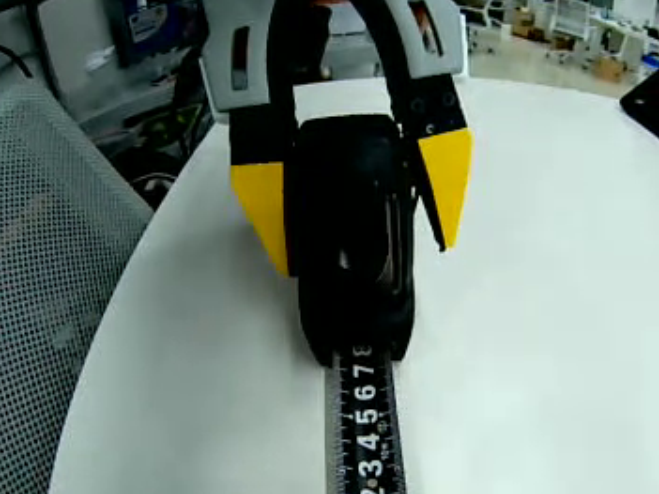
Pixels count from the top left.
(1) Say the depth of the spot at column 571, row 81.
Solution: 274.4 cm.
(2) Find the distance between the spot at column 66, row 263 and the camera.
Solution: 23.3 cm.
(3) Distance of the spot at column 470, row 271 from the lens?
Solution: 19.0 cm.
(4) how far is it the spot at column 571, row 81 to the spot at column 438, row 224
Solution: 356.7 cm.
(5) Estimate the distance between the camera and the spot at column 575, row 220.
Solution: 21.1 cm.
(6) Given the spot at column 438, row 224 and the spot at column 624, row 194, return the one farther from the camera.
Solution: The spot at column 624, row 194.
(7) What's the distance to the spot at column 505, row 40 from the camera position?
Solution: 377.3 cm.
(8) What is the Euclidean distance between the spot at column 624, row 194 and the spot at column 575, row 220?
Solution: 7.0 cm.
